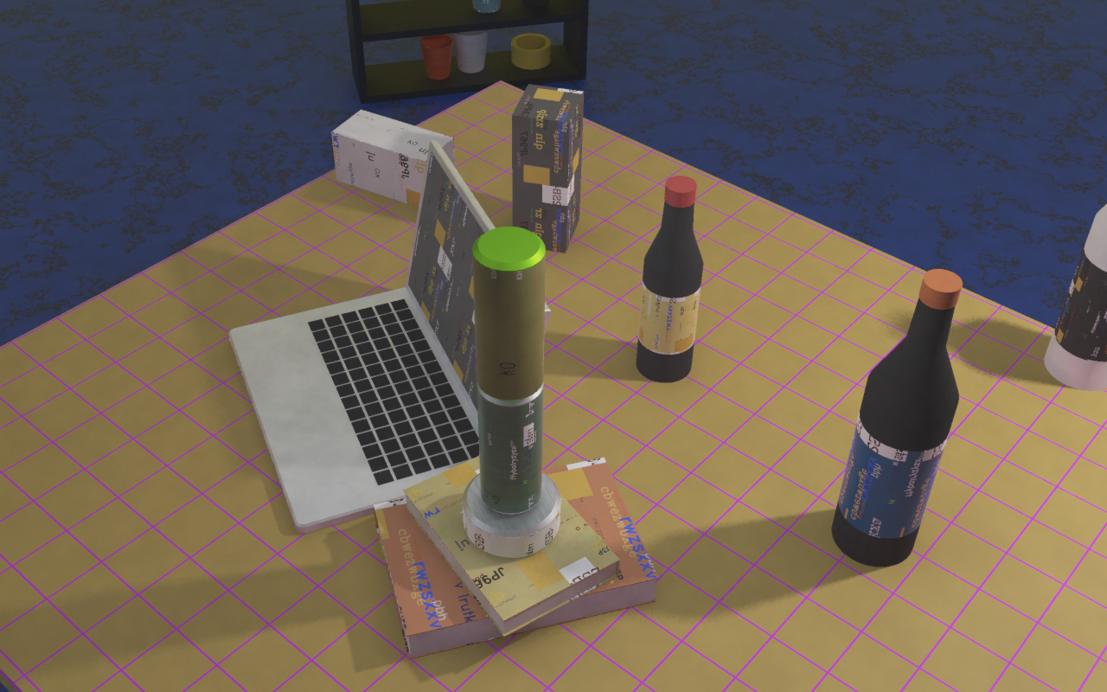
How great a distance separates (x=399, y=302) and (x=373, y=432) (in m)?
0.21

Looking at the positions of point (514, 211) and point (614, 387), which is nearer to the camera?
point (614, 387)

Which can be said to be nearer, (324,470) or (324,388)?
(324,470)

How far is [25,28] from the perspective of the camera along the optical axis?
3210 mm

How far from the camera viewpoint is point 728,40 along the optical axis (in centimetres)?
322.4

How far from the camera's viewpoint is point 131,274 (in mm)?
2433

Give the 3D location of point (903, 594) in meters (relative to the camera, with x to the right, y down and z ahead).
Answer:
(0.313, 0.223, 1.115)

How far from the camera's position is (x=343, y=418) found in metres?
1.26

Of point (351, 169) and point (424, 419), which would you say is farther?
point (351, 169)

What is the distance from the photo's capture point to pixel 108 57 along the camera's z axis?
3.10 m

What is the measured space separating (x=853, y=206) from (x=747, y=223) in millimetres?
1180

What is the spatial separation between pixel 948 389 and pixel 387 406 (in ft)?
1.82

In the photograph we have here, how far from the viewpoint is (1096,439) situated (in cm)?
126.9

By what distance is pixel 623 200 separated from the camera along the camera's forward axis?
158.6cm

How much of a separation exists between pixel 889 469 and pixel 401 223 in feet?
2.37

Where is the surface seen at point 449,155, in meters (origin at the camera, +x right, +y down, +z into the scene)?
(-0.131, -0.239, 1.560)

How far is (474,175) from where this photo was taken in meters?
1.62
